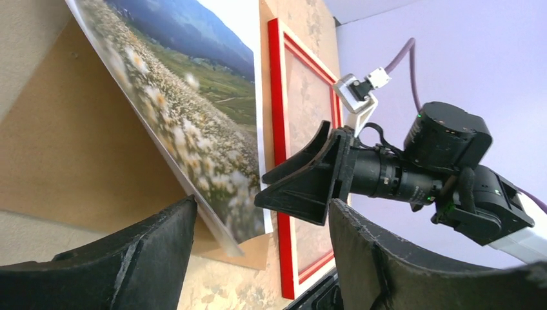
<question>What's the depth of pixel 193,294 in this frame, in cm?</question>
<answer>26.8cm</answer>
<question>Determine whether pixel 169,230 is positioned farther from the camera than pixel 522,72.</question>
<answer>No</answer>
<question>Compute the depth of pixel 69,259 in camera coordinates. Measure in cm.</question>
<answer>6.9cm</answer>
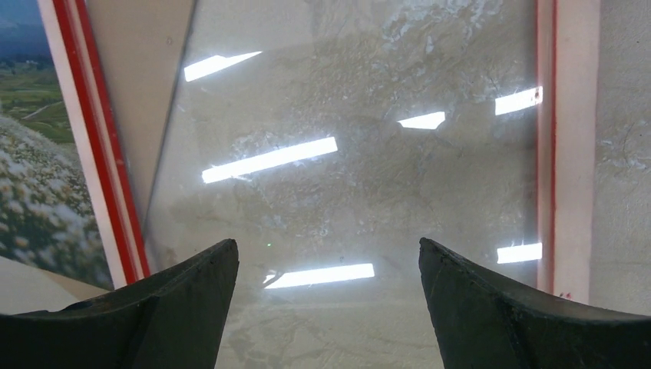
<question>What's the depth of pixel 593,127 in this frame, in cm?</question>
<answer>17.2cm</answer>
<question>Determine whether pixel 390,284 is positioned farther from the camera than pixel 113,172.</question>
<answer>No</answer>
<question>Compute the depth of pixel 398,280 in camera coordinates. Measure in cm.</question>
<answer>23.2cm</answer>
